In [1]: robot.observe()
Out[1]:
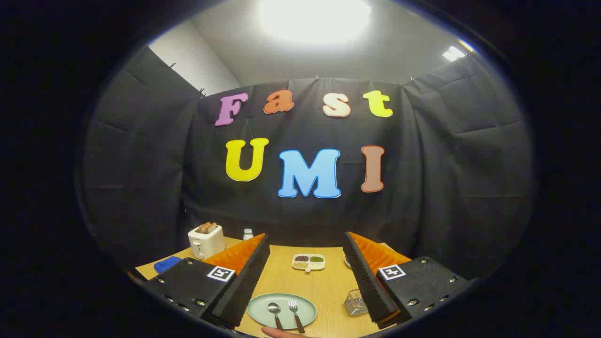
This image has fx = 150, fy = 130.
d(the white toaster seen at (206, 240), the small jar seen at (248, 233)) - 8.0 inches
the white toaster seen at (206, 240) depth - 20.4 inches
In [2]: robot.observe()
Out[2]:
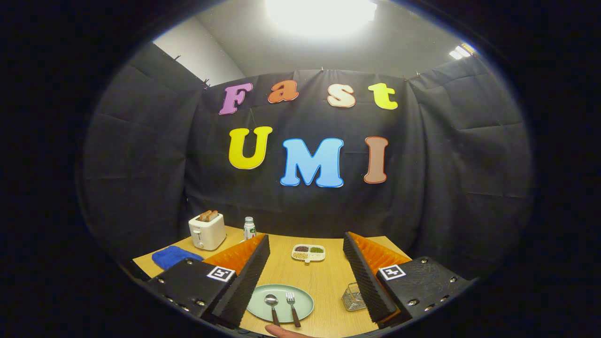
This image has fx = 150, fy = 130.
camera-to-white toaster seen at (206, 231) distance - 21.1 inches
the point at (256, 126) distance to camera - 35.8 inches
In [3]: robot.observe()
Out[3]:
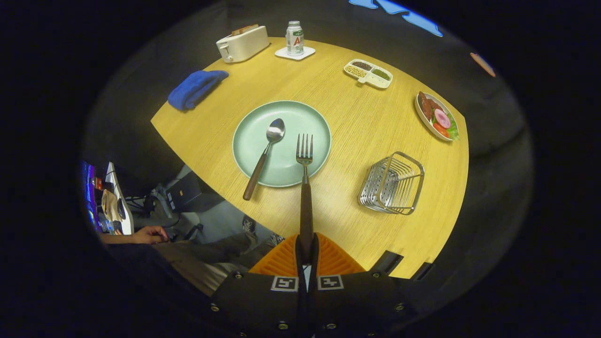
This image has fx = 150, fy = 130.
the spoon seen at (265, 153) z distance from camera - 11.6 inches
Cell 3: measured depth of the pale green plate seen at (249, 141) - 12.7 inches
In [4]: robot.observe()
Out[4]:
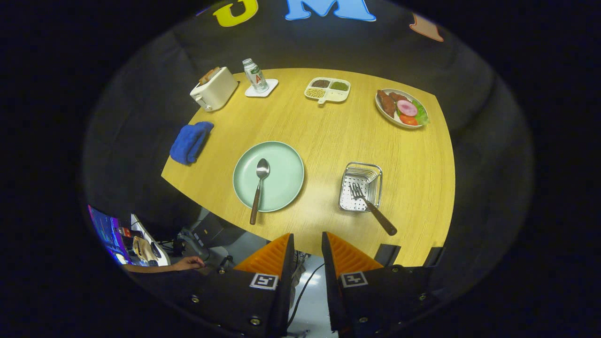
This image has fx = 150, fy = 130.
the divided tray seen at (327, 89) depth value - 18.9 inches
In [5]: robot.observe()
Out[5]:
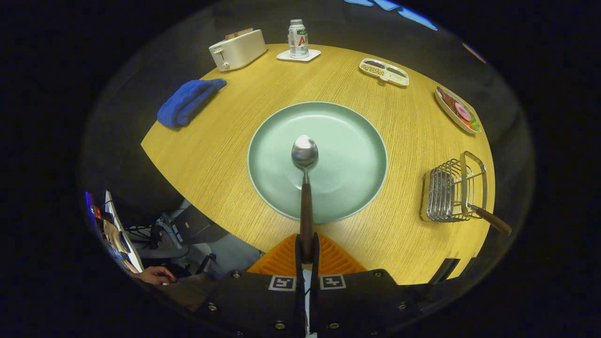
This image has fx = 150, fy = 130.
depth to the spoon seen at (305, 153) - 8.8 inches
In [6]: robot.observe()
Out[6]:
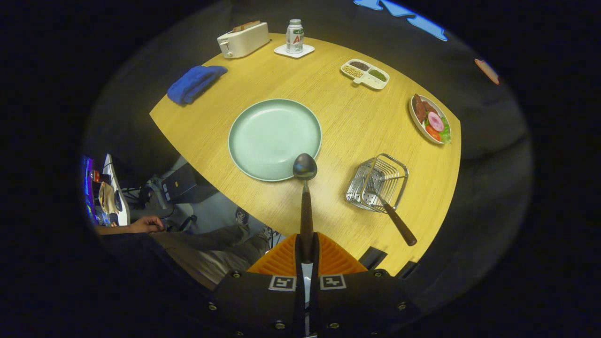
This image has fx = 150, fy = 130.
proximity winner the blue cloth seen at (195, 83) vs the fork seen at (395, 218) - the fork
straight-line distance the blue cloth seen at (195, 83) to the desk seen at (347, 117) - 18.6 inches
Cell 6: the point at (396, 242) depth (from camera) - 11.9 inches
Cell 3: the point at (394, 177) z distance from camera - 11.7 inches
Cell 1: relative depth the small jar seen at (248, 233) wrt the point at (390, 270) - 22.0 inches
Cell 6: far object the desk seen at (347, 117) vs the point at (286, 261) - the desk seen at (347, 117)
